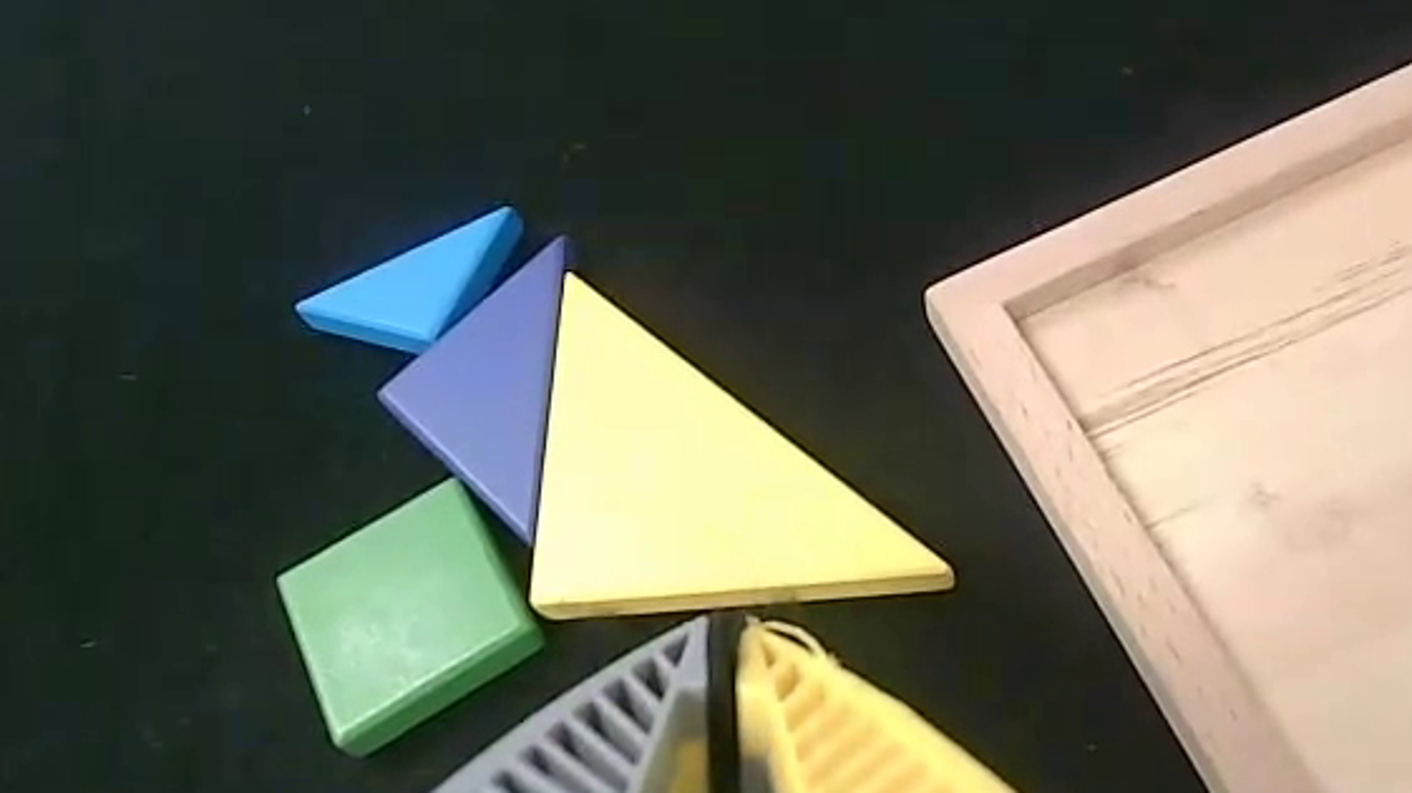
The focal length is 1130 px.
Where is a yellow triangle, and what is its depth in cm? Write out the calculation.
Pixel: (683, 489)
Edges: (616, 613), (763, 422)
Apparent span = √((763 − 616)² + (613 − 422)²) = 241 px
Physical span ≈ 3.8 cm
Depth = focal length × physical span / apparent span = 1130 × 3.8 / 241 = 17.8 cm
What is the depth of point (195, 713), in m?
0.19
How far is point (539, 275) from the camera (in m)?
0.21
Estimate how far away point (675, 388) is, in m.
0.19
